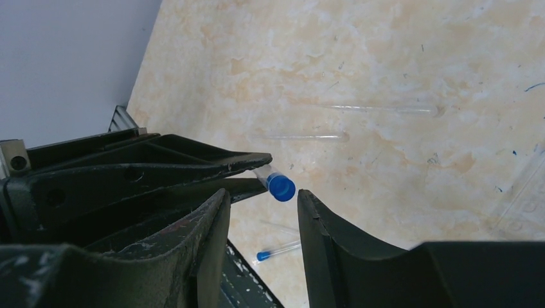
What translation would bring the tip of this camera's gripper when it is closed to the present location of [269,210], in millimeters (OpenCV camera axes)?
(0, 58, 254)

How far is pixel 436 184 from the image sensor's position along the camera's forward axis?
0.274m

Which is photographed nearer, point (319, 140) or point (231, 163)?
point (231, 163)

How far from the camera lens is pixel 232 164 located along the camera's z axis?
0.164m

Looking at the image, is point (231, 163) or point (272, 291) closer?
point (231, 163)

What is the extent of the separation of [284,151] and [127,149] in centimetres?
25.3

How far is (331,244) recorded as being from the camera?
7.7 centimetres

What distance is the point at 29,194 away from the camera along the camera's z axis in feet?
0.351

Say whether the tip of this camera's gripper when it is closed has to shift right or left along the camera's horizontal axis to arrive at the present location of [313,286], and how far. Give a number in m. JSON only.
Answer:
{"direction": "right", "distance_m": 0.019}

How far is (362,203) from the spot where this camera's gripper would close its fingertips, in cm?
20.4

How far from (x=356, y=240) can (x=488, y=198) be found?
24.2 centimetres

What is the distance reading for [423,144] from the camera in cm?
28.3

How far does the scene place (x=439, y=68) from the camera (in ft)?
0.914

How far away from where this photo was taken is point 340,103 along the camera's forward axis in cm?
34.4

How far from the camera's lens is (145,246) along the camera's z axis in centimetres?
7.3

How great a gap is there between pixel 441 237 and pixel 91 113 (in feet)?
2.605

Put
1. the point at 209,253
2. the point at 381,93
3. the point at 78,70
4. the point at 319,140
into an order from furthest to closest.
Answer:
1. the point at 78,70
2. the point at 319,140
3. the point at 381,93
4. the point at 209,253

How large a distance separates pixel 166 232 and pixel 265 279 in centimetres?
35.0

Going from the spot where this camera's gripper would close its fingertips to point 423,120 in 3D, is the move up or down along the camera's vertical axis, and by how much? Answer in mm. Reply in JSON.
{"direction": "up", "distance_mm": 57}

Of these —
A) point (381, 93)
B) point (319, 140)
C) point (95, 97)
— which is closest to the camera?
point (381, 93)

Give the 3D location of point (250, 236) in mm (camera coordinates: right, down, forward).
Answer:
(-33, 123, 423)

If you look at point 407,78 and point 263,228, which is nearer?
point 407,78

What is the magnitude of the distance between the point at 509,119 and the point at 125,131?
1.027 ft

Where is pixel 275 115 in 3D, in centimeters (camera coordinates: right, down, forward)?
(0.4, -5.9, 40.6)

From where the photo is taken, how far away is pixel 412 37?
29.6 cm

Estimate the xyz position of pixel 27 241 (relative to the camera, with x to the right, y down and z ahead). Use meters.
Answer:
(-0.103, 0.036, 0.116)

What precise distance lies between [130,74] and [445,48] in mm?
709
